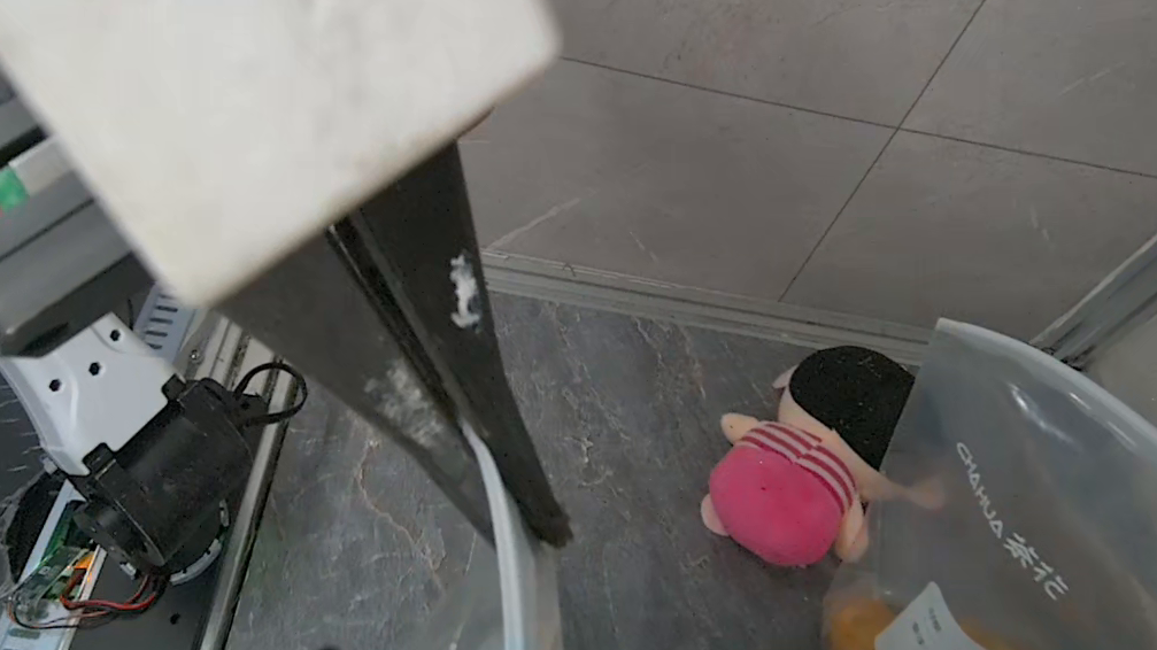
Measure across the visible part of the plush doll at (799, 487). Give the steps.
Real span ≈ 15.9 cm
Edge pixels: (781, 566), (833, 348)
Span in pixels = √((833 − 781)² + (566 − 348)²) = 224 px
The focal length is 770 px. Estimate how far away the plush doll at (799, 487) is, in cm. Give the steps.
Depth = focal length × real span ÷ span in pixels = 770 × 15.9 ÷ 224 = 54.7 cm
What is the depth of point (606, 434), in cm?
60.2
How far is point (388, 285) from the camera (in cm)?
12.2
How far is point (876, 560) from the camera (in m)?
0.455
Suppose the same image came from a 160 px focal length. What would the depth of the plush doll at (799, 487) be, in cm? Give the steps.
Depth = focal length × real span ÷ span in pixels = 160 × 15.9 ÷ 224 = 11.4 cm
